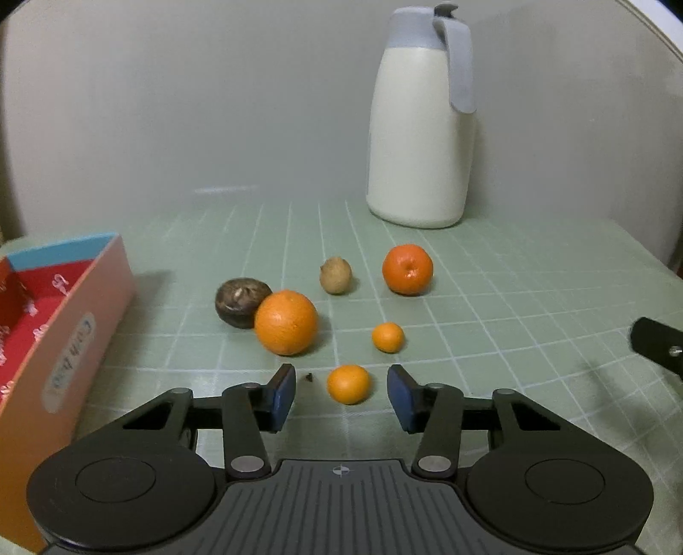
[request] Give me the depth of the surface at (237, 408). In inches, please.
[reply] 3.3
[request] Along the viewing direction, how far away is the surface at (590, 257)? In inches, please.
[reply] 12.5
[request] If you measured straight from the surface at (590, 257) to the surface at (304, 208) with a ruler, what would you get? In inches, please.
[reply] 15.0
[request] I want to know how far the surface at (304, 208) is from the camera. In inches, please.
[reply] 15.4
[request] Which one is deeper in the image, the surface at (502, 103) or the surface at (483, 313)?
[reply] surface at (502, 103)
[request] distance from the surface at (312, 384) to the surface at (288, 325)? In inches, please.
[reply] 1.4
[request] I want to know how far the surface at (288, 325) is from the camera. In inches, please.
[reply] 6.7
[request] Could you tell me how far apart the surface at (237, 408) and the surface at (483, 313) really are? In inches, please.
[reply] 7.8
